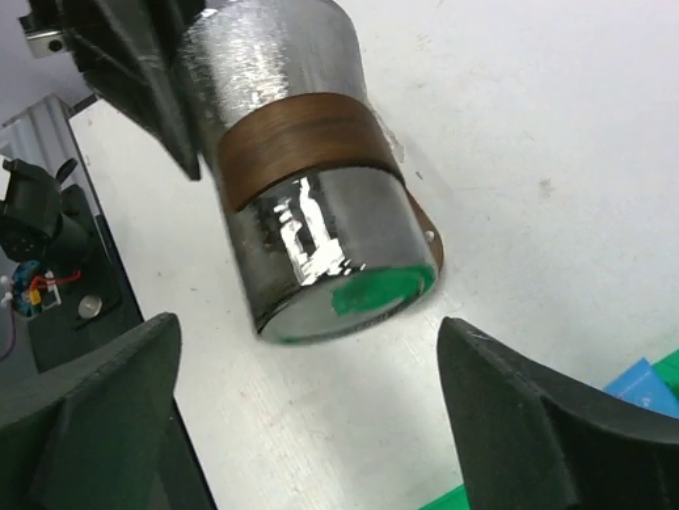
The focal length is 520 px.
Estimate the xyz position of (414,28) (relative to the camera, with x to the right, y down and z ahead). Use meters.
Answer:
(0.095, -0.287, 0.660)

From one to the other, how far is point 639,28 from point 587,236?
26.6 cm

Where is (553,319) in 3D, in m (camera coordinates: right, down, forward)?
(0.196, 0.059, 0.480)

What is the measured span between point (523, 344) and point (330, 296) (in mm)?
371

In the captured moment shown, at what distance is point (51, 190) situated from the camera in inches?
21.19

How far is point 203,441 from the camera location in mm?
502

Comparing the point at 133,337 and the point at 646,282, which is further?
the point at 646,282

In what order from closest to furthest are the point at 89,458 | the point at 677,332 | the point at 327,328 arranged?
the point at 89,458
the point at 327,328
the point at 677,332

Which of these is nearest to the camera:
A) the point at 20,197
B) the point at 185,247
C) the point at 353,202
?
the point at 353,202

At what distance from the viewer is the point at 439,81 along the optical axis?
61.8 centimetres

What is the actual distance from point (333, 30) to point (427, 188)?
387 mm

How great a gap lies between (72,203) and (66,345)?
0.191 metres

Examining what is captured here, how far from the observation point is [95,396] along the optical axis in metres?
0.089

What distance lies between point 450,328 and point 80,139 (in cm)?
72.6

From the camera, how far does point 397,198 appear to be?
16.6 cm

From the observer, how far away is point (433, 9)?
667 mm

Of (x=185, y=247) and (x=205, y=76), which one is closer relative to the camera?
(x=205, y=76)

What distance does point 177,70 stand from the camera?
0.188 meters

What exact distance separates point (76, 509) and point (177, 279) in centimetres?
52.3

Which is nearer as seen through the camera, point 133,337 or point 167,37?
point 133,337

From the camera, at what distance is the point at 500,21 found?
0.634 metres

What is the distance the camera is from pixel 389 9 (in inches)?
26.90

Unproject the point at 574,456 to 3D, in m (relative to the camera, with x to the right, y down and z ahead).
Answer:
(0.033, 0.028, 0.072)
